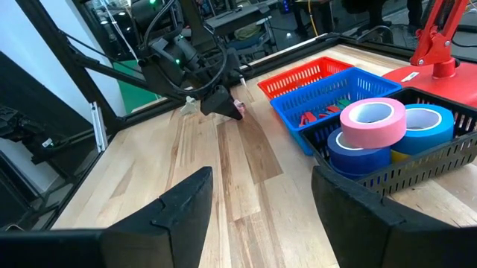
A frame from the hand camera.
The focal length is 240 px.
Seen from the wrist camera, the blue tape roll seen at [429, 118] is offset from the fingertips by 18.6 centimeters right.
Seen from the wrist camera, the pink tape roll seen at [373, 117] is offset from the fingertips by 12.8 centimeters right.
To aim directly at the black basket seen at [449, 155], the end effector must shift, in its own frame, down.
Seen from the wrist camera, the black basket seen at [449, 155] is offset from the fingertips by 18.1 centimeters right.
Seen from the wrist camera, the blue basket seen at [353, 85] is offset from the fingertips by 17.2 centimeters right.
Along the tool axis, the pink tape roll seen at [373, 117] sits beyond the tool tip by 15.1 centimeters.
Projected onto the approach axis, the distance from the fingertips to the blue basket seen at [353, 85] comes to 30.9 centimeters.
